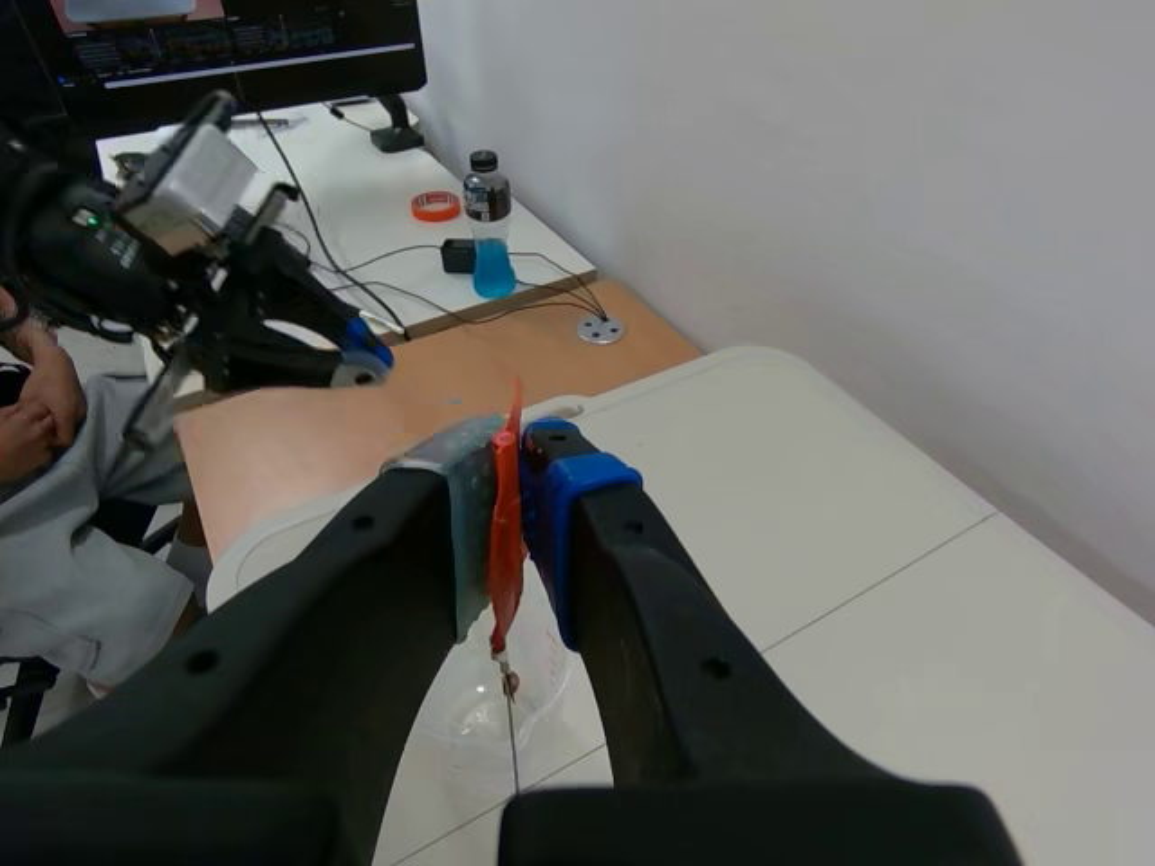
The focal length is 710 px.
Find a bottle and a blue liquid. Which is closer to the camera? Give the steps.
Bottle: pixel (488, 188), depth ≈ 101.2 cm
Blue liquid: pixel (495, 280), depth ≈ 113.8 cm
Depths: 101.2 < 113.8
Answer: bottle
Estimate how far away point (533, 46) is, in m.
1.142
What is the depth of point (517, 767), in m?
0.409
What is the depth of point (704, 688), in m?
0.064
